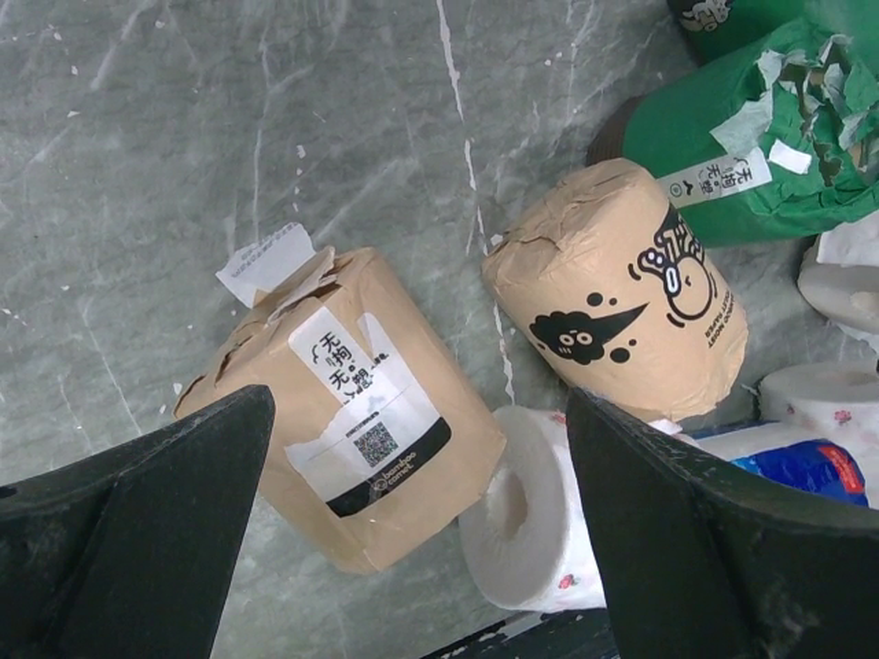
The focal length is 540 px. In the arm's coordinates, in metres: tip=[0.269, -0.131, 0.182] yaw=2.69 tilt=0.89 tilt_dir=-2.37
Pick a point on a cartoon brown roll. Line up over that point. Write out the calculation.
Cartoon brown roll: pixel (618, 309)
Going straight down, the gripper lands at: (373, 370)
Gap right in the picture ≈ 0.126 m
Gap up in the picture ≈ 0.024 m
Picture right, in the arm's axes = (cos(yaw), sin(yaw)) = (cos(2.69), sin(2.69)) = (-0.900, 0.436)
Picture up, in the arm's axes = (-sin(yaw), cos(yaw)) = (-0.436, -0.900)
Move = gap right × picture right + gap up × picture up = 0.126 × (-0.900, 0.436) + 0.024 × (-0.436, -0.900) = (-0.124, 0.033) m
New position = tip + move = (0.269, -0.131) + (-0.124, 0.033) = (0.145, -0.098) m
Length of the move = √((-0.124)² + 0.033²) = 0.128 m
Lined up to begin with (within 0.02 m)? 0.128 ≥ 0.02, so no
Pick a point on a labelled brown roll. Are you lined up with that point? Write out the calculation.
Labelled brown roll: pixel (350, 426)
Going straight down, the gripper lands at: (373, 370)
Gap right in the picture ≈ -0.009 m
Gap up in the picture ≈ -0.022 m
Picture right, in the arm's axes = (cos(yaw), sin(yaw)) = (cos(2.69), sin(2.69)) = (-0.900, 0.436)
Picture up, in the arm's axes = (-sin(yaw), cos(yaw)) = (-0.436, -0.900)
Move = gap right × picture right + gap up × picture up = -0.009 × (-0.900, 0.436) + (-0.022) × (-0.436, -0.900) = (0.018, 0.016) m
New position = tip + move = (0.269, -0.131) + (0.018, 0.016) = (0.287, -0.115) m
Length of the move = √(0.018² + 0.016²) = 0.024 m
Lined up (within 0.02 m)? 0.024 ≥ 0.02, so no
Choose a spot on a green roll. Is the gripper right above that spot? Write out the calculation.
Green roll: pixel (742, 151)
Going straight down, the gripper lands at: (373, 370)
Gap right in the picture ≈ 0.176 m
Gap up in the picture ≈ 0.100 m
Picture right, in the arm's axes = (cos(yaw), sin(yaw)) = (cos(2.69), sin(2.69)) = (-0.900, 0.436)
Picture up, in the arm's axes = (-sin(yaw), cos(yaw)) = (-0.436, -0.900)
Move = gap right × picture right + gap up × picture up = 0.176 × (-0.900, 0.436) + 0.100 × (-0.436, -0.900) = (-0.202, -0.013) m
New position = tip + move = (0.269, -0.131) + (-0.202, -0.013) = (0.067, -0.144) m
Length of the move = √((-0.202)² + (-0.013)²) = 0.202 m
Lined up (within 0.02 m)? 0.202 ≥ 0.02, so no
